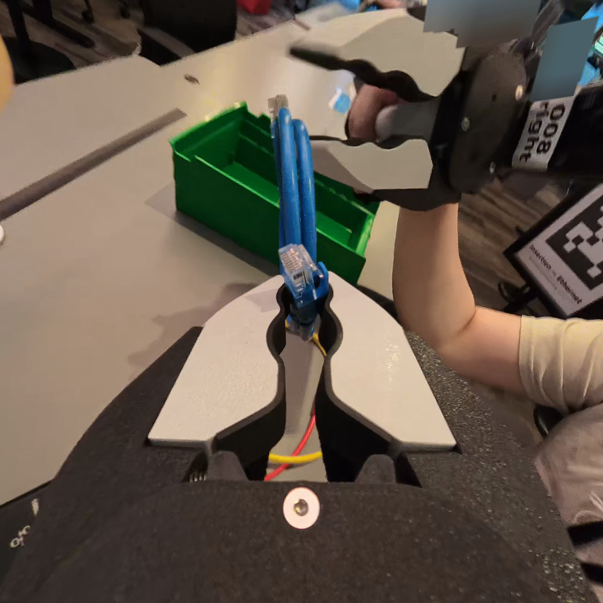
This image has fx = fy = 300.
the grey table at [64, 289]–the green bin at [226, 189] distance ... 0.21 meters
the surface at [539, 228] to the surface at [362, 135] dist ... 0.76 meters
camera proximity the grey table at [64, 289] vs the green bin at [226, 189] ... the grey table
